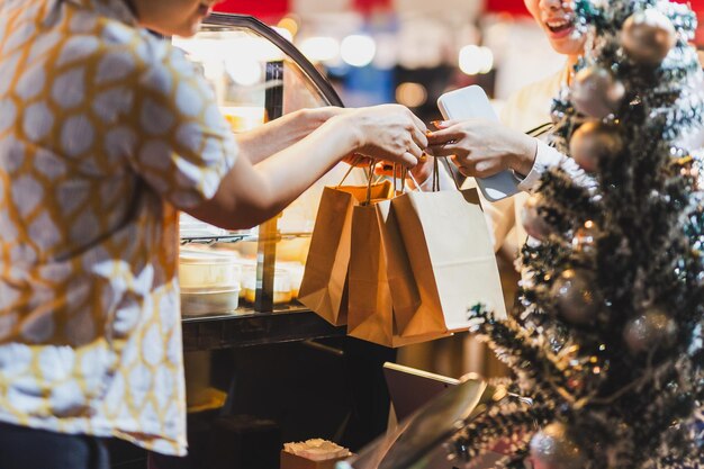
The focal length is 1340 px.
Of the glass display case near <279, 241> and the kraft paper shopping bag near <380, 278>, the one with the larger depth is the glass display case.
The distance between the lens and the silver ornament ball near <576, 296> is 1.4 m.
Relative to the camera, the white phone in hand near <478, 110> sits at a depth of 1.8 m.
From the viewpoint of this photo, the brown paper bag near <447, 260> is 1.7 m away.
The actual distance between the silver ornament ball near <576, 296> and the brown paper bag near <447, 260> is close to 0.3 m.
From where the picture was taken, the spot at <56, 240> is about 1.3 m away.
